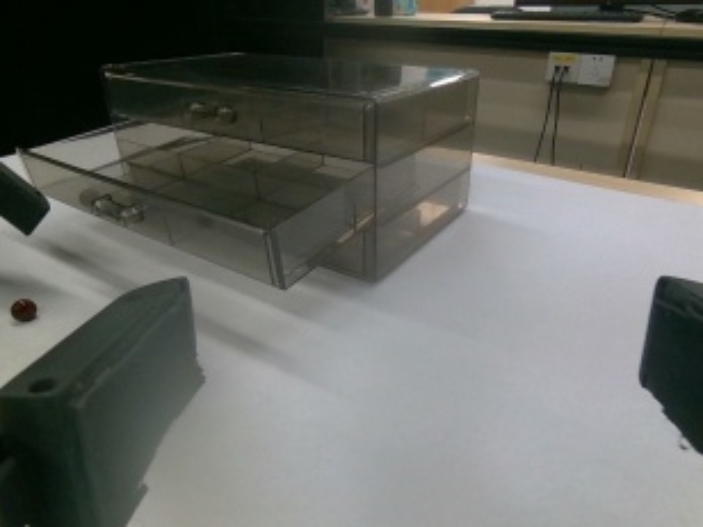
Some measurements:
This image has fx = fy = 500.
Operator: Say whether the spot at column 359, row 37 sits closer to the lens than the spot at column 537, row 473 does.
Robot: No
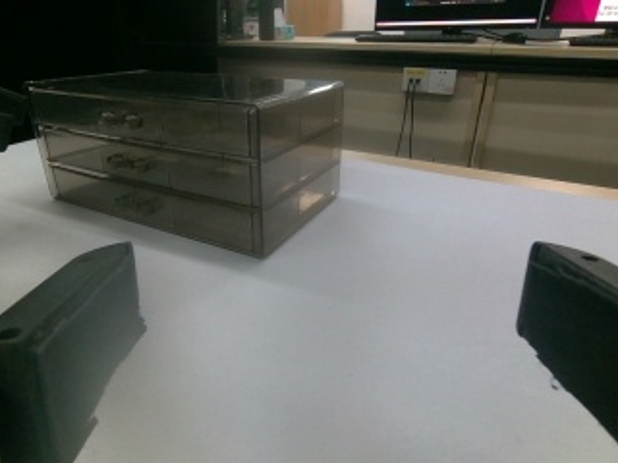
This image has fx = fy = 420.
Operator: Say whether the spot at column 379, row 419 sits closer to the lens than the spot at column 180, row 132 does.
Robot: Yes
